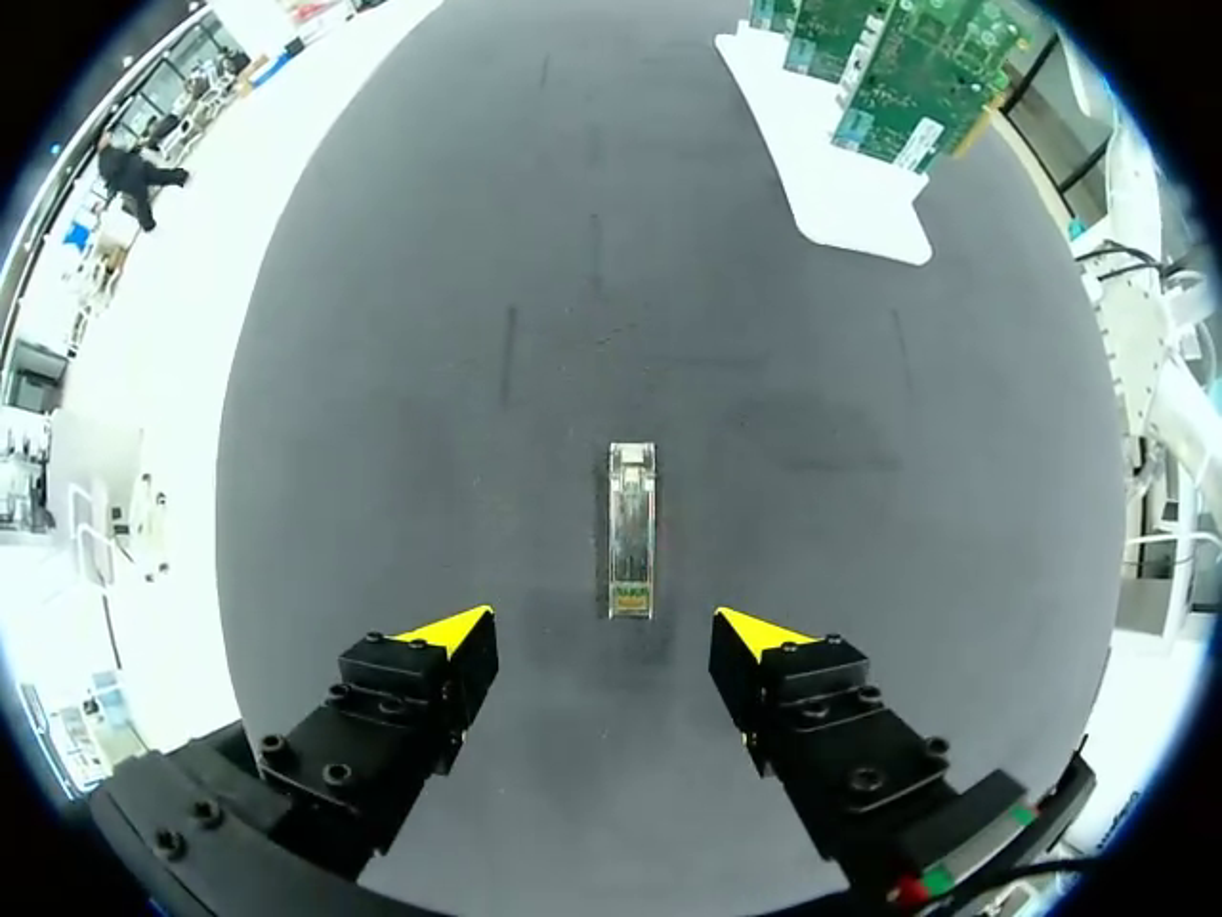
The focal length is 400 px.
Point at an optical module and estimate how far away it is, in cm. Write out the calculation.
Pixel: (631, 530)
Opposite edges: (631, 444), (631, 618)
Size in the image = 618 - 444 = 174 px
Actual size ≈ 5.8 cm
Distance from the camera = focal length * actual size / size in the image = 400 * 5.8 / 174 = 13.3 cm
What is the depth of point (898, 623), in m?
0.12
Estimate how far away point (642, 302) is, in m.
0.14
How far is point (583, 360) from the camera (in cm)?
14.1
